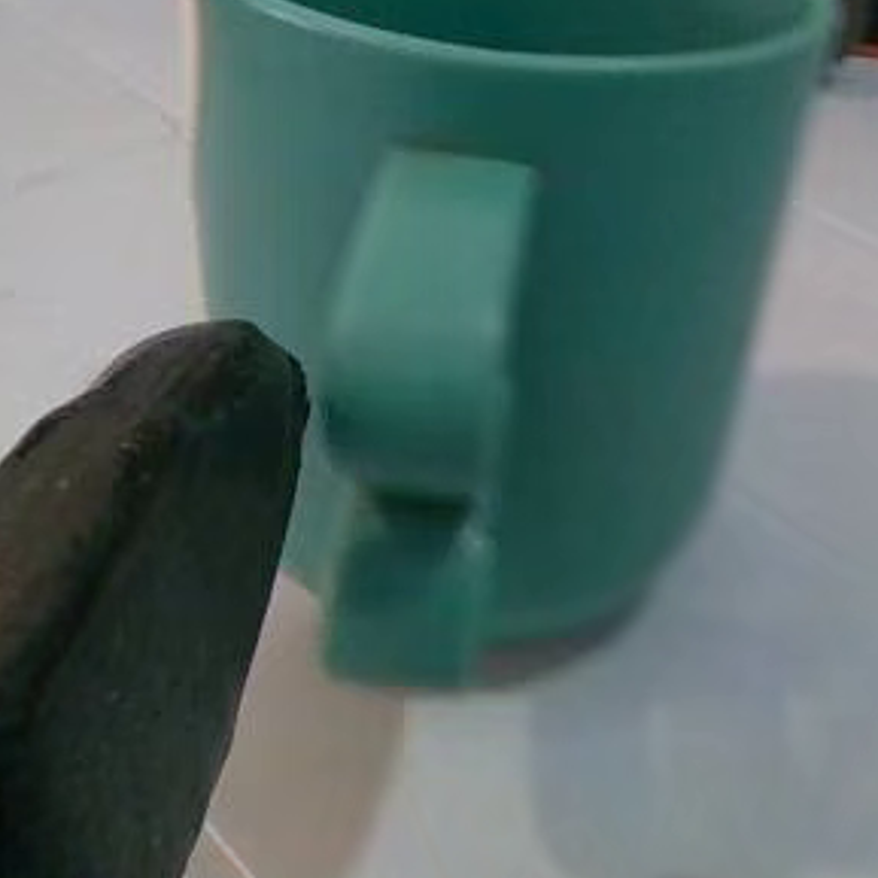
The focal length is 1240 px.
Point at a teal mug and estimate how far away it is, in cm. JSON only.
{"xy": [499, 126], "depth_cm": 12.8}
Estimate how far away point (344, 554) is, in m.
0.113
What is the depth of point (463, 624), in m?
0.113
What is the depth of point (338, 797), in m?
0.159
